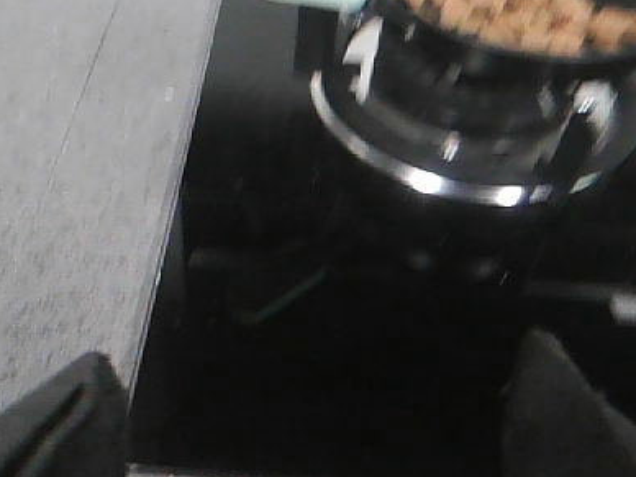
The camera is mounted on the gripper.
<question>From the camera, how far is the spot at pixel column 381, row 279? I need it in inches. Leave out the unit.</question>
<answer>13.9</answer>
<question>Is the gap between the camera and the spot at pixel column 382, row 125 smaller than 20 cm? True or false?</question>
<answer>false</answer>
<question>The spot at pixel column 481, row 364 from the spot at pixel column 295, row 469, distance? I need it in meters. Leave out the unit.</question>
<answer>0.089</answer>
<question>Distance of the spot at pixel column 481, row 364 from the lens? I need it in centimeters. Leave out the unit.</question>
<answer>32.8</answer>
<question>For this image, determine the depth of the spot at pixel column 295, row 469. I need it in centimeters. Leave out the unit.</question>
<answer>29.2</answer>
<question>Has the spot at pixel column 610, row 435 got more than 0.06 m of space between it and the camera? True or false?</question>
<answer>true</answer>
